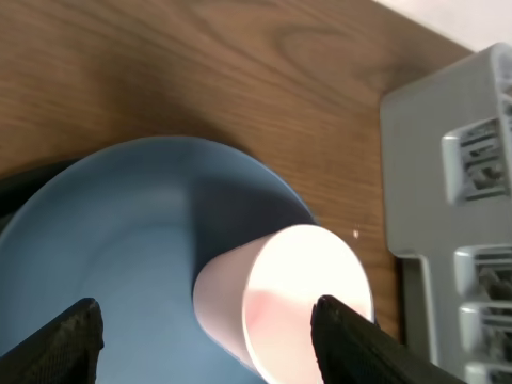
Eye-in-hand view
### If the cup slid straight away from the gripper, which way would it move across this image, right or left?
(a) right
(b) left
(a)

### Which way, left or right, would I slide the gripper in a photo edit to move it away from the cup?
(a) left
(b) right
(a)

